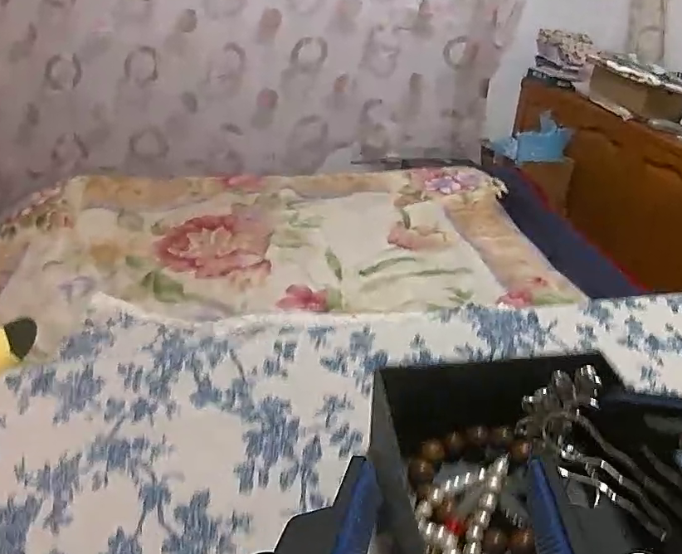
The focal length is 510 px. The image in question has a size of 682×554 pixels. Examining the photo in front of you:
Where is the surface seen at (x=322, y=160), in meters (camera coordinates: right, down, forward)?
(-0.090, -0.490, 2.122)

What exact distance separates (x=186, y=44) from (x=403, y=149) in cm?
102.6

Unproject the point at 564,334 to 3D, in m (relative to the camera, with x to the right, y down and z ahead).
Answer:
(0.170, 0.042, 0.362)

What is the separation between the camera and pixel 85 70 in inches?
65.79

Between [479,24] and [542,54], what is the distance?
0.361 metres

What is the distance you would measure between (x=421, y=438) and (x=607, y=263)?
985 mm

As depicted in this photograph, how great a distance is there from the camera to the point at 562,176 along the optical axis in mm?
1809

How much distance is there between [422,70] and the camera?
6.538 ft

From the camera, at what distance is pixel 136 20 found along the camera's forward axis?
1.636 m

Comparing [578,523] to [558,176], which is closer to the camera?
[578,523]

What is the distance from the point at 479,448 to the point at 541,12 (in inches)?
90.12

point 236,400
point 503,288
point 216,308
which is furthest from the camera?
point 503,288

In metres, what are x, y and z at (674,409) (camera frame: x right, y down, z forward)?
(0.116, 0.045, 0.146)

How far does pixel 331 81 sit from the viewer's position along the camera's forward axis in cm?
195.6

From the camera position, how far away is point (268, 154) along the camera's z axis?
2.057 meters

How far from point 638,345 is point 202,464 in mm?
330

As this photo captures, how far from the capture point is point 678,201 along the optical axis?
52.74 inches

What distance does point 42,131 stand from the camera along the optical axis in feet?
5.673

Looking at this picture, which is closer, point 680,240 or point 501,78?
point 680,240

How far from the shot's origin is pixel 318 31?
1841mm

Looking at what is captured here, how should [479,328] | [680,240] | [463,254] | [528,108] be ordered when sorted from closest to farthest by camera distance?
[479,328] → [463,254] → [680,240] → [528,108]

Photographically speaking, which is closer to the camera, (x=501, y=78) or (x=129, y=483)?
(x=129, y=483)

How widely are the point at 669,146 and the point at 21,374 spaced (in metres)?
1.719
